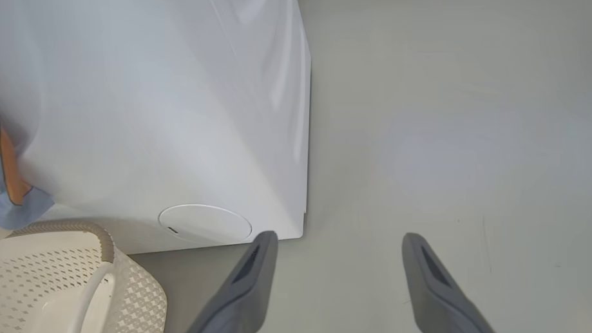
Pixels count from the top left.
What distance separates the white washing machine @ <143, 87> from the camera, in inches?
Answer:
About 9.0 inches
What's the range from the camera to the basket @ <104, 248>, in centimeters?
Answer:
About 34.0 centimeters
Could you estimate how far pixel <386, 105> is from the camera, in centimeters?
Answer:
About 54.1 centimeters
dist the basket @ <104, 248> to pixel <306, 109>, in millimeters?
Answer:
About 340 millimeters
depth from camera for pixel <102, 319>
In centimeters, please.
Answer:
About 32.1 centimeters
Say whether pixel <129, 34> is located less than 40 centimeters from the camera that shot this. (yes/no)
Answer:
Yes
